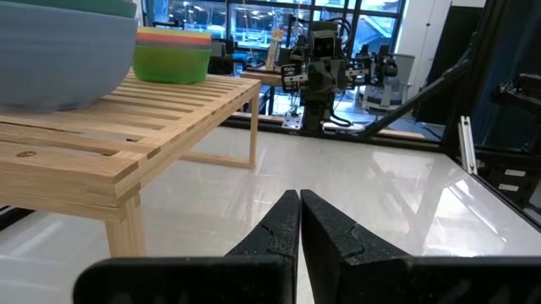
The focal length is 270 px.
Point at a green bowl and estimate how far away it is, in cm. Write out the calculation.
Position in the image: (170, 64)
Endpoints: (170, 82), (172, 46)
Size in pixels = √((172 − 170)² + (82 − 46)²) = 36 px
Actual size ≈ 4.7 cm
Depth = focal length × actual size / size in pixels = 270 × 4.7 / 36 = 35.2 cm
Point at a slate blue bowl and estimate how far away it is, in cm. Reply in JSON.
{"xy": [66, 47], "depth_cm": 18.7}
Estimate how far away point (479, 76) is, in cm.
68.7
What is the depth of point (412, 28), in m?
4.36
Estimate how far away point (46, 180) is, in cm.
14.5
